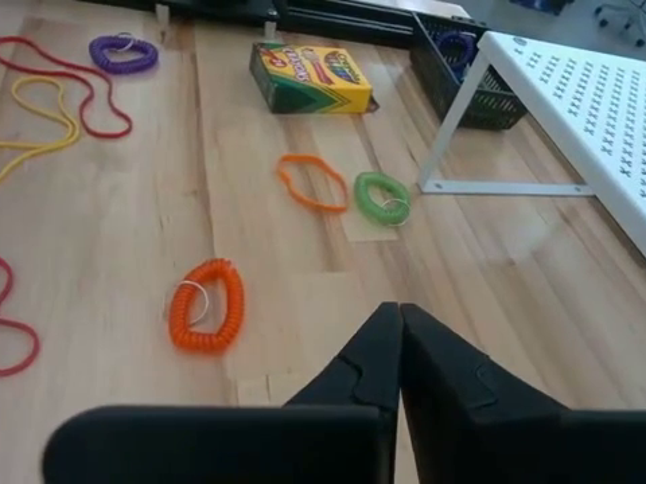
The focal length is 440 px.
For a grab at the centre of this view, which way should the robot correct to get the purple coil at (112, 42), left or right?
left

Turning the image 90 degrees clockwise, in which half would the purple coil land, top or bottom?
top

